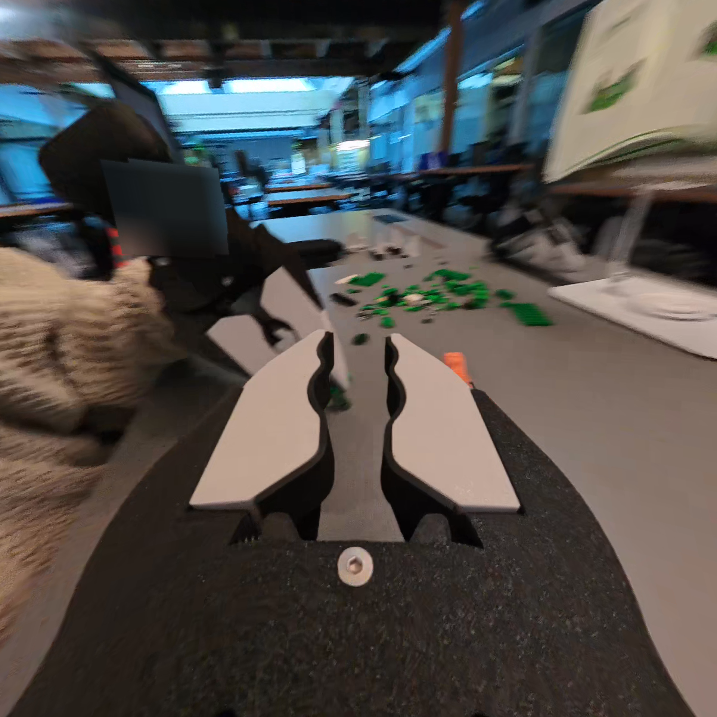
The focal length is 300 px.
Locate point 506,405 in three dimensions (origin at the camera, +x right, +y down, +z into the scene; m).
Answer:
(0.128, 0.041, 0.261)

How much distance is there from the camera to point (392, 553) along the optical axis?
51 millimetres

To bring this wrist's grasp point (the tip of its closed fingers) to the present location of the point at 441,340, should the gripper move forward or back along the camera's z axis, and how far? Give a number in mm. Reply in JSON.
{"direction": "forward", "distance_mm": 217}

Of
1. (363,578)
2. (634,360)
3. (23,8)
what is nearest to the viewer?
(363,578)

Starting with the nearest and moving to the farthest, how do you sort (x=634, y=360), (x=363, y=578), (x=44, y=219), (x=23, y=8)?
(x=363, y=578), (x=634, y=360), (x=44, y=219), (x=23, y=8)

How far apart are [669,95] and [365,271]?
0.44 metres

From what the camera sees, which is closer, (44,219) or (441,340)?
(441,340)

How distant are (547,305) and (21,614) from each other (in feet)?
1.83

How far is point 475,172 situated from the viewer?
3016 millimetres

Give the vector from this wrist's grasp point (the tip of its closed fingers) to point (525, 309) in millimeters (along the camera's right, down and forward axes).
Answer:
(229, -58, 270)

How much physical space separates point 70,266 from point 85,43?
4.61 metres

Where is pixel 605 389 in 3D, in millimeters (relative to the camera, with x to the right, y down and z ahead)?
(222, 28, 270)

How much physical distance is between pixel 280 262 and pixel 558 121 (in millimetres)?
450

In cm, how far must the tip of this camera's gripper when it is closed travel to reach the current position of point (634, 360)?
32.3

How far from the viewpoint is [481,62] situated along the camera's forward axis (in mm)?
4999

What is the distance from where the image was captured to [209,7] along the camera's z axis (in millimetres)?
3535

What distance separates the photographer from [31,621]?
0.15 m

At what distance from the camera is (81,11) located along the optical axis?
10.865 feet

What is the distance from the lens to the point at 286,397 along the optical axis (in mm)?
90

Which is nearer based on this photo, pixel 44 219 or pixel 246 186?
pixel 44 219

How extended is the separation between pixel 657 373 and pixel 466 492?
0.34 m

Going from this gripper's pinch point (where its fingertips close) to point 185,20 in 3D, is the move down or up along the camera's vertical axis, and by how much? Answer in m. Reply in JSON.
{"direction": "up", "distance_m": 4.006}

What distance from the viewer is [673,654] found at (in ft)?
0.42

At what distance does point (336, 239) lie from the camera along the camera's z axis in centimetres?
106.6

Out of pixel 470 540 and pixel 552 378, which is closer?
pixel 470 540

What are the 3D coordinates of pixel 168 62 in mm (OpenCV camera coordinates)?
(-3148, -4890, 4976)

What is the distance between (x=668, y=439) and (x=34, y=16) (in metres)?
6.12
